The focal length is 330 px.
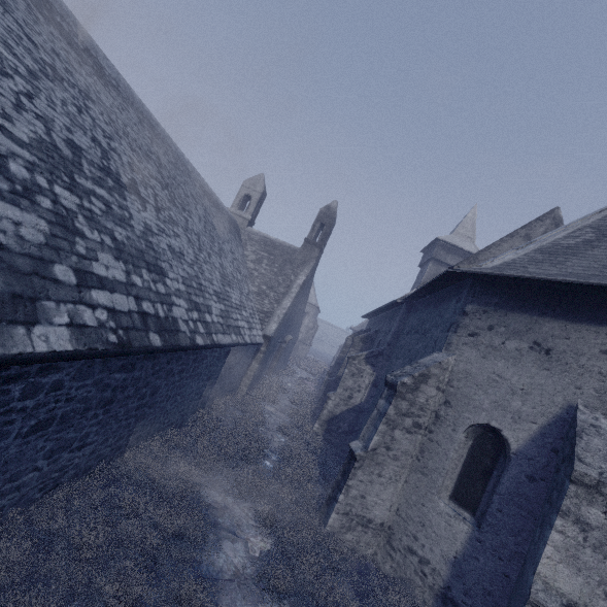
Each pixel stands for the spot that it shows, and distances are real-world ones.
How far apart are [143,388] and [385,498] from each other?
599cm

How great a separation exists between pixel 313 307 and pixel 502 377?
1514 inches

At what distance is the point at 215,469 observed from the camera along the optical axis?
817 cm

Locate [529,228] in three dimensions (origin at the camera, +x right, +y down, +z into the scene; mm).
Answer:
(9885, -3318, 14606)

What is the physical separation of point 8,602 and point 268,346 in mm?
12483

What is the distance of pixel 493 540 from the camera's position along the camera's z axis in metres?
6.31

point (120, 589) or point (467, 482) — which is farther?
point (467, 482)

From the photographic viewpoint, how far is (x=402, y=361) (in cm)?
1212

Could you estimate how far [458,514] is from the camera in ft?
22.6

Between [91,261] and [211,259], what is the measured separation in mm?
7241

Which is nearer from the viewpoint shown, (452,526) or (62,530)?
(62,530)

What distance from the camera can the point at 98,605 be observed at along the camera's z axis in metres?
4.17

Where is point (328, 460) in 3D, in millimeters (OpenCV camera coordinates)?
(885, 5713, 12179)

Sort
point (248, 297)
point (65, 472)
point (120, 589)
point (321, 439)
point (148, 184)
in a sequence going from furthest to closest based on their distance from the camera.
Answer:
1. point (248, 297)
2. point (321, 439)
3. point (148, 184)
4. point (65, 472)
5. point (120, 589)

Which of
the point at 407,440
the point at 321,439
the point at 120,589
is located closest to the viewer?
the point at 120,589

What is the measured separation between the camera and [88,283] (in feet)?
15.4

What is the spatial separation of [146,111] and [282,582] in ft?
46.4

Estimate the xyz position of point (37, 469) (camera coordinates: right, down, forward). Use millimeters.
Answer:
(-3691, 2295, 4545)

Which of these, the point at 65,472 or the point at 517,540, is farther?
the point at 517,540

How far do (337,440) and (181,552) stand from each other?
31.9 ft

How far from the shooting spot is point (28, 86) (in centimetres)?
535

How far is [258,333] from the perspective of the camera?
15.1 m

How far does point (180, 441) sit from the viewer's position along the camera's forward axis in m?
8.41
